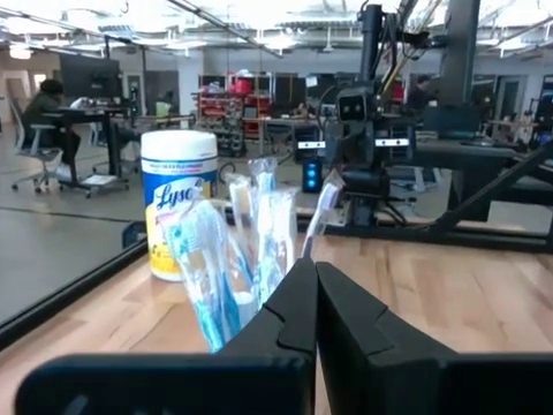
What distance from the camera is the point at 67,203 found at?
313.9cm

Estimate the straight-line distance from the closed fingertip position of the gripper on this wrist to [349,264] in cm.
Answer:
39.0

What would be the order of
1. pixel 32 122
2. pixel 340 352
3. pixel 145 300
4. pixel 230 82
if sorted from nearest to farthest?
pixel 340 352 → pixel 145 300 → pixel 32 122 → pixel 230 82

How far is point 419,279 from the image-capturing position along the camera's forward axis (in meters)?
0.45

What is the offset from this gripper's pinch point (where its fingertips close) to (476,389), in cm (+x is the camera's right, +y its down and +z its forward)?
(0.8, -0.2, -7.4)

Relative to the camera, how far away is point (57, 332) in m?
0.38

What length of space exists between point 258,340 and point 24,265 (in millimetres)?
2578

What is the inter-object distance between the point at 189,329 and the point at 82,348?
10.0 cm

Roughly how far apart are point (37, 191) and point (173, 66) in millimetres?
2085

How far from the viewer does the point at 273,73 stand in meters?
4.50

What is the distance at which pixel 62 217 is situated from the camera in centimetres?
286.0

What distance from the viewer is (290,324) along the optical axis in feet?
0.22

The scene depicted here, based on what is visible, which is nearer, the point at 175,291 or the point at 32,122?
the point at 175,291

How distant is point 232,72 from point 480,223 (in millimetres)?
4335

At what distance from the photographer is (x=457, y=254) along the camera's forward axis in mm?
503

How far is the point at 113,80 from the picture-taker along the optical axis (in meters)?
3.86

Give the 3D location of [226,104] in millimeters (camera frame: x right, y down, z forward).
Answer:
(-564, -1161, 4219)

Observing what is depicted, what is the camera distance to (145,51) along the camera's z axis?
4378 mm

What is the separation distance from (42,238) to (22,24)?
10.277 ft

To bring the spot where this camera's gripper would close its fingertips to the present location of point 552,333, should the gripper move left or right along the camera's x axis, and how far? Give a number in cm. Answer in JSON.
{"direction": "right", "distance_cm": 25.3}

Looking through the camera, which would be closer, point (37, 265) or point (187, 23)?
point (37, 265)

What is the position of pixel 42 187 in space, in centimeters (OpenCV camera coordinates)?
(-224.9, -19.3, 357.2)

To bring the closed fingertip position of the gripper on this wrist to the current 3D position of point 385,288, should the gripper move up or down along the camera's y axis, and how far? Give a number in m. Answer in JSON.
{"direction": "down", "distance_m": 0.075}

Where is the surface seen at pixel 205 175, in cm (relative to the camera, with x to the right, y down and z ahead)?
(-9.9, -4.4, 52.5)

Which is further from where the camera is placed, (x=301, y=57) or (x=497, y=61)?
(x=301, y=57)

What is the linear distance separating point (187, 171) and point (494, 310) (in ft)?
1.32

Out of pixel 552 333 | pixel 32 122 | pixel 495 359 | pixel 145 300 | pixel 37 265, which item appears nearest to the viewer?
pixel 495 359
